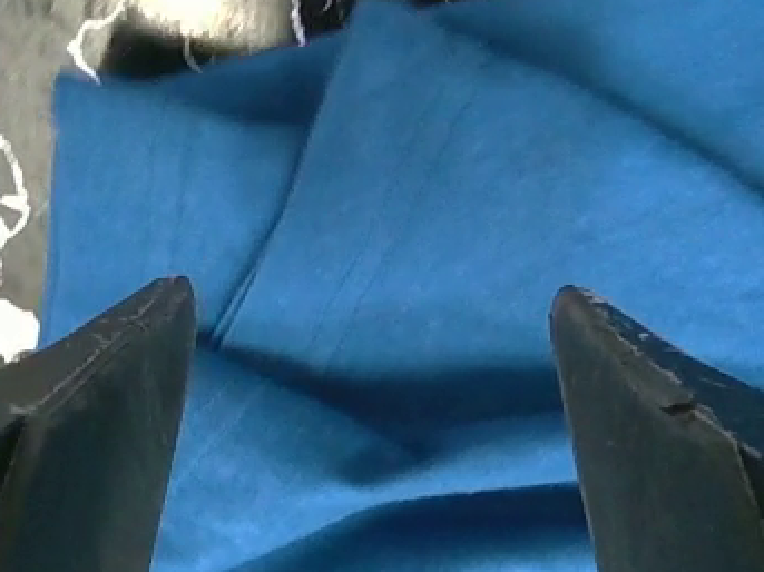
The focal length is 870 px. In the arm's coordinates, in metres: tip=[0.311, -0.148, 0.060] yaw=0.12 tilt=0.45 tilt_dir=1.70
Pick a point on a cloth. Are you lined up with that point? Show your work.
Cloth: at (604, 168)
Spot straight below the gripper: (376, 216)
Error right in the image ≈ 0.047 m
Error up in the image ≈ 0.011 m
Image right, in the arm's axes = (cos(yaw), sin(yaw)) = (cos(0.12), sin(0.12)) = (0.993, 0.120)
Image up, in the arm's axes = (-sin(yaw), cos(yaw)) = (-0.120, 0.993)
Move = error right · image right + error up · image up = 0.047 · (0.993, 0.120) + 0.011 · (-0.120, 0.993) = (0.045, 0.017) m
Goal = tip + move = (0.311, -0.148) + (0.045, 0.017) = (0.356, -0.131) m
Distance to move = √(0.045² + 0.017²) = 0.048 m
Lined up (within 0.02 m)? 0.048 ≥ 0.02, so no
